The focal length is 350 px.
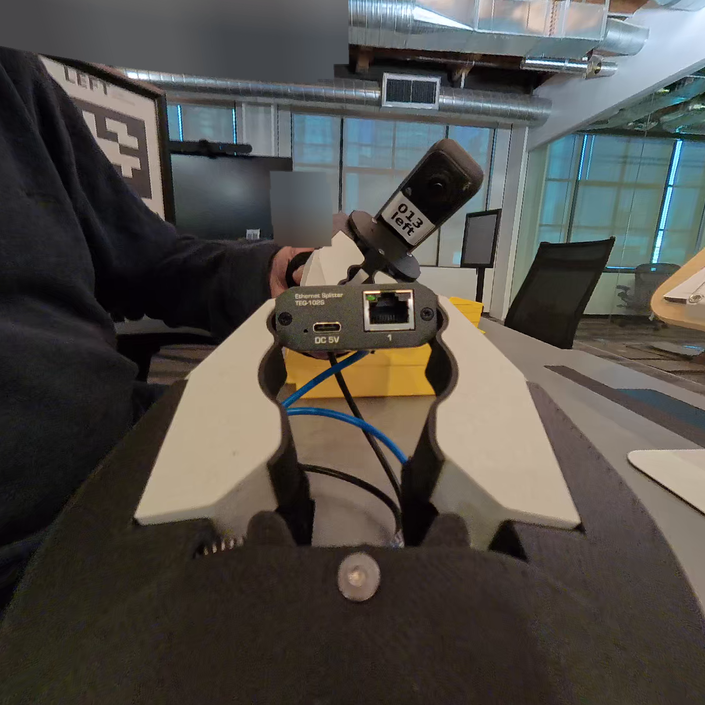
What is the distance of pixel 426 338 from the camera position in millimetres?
116

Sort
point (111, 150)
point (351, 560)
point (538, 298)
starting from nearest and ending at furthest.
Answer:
point (351, 560), point (111, 150), point (538, 298)

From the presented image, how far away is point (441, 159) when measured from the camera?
0.235 m

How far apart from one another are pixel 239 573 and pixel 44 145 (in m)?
0.374

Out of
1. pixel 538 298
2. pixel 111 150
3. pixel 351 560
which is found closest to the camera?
pixel 351 560

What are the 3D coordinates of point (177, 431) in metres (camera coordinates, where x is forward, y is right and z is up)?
(0.077, -0.038, -0.017)

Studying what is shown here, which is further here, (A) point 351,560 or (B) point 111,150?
(B) point 111,150

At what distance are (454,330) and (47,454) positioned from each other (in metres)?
0.279

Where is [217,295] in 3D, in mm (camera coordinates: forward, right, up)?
(372, -142, 62)

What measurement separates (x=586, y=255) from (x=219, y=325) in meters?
1.418

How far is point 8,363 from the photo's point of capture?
0.224m

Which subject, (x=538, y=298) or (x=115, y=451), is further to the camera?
(x=538, y=298)

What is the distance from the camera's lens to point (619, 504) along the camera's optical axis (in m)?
0.064

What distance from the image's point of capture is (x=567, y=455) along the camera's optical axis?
0.073 m

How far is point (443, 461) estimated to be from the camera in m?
0.071

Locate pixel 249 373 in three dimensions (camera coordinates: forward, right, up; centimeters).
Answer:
(9.2, -2.7, -0.5)

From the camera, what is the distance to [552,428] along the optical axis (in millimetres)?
78

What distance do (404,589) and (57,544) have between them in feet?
0.180

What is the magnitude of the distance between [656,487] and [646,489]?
1.4 cm

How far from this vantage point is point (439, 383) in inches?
4.15

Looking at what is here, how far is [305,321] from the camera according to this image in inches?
4.51

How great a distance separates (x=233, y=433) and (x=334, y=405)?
430mm
